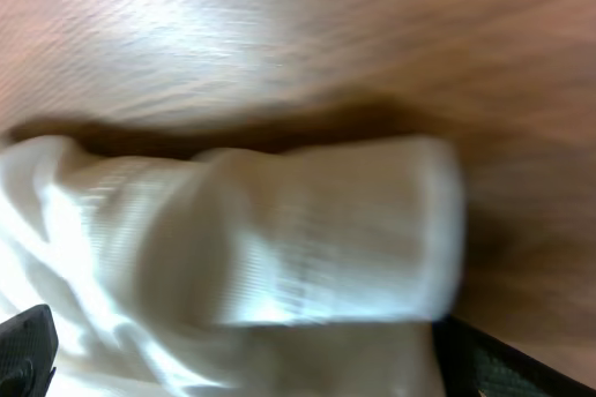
| the white garment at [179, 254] target offset from the gripper tips | Left: 1.5 centimetres, up: 1.9 centimetres, forward: 0.3 centimetres. |
